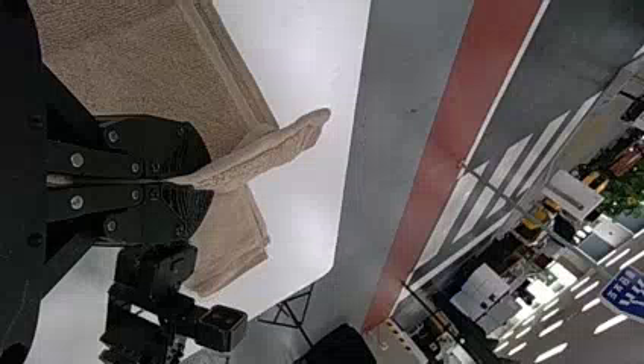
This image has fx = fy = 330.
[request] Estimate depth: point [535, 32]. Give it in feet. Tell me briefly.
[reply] Looks like 8.6 ft.
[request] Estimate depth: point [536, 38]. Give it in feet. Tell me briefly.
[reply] Looks like 8.9 ft.
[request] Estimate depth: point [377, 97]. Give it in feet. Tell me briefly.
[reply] Looks like 6.5 ft.
